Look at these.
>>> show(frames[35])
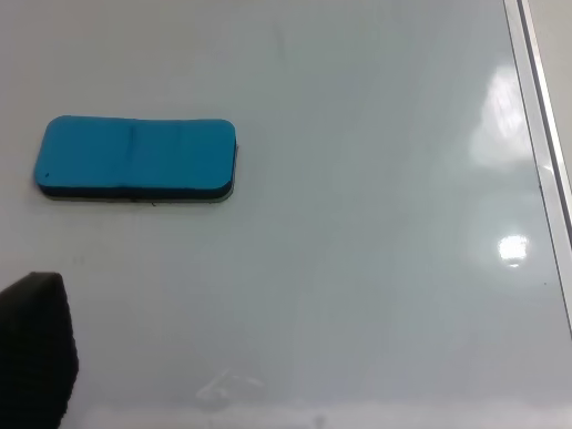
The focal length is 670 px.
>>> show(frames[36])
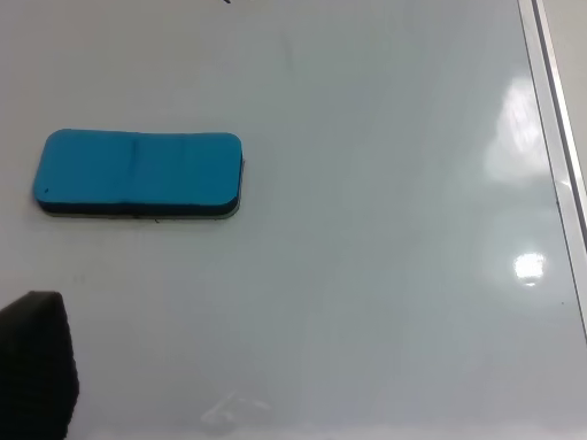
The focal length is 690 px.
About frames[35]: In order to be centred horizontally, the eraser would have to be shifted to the right.
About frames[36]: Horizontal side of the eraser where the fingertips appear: right
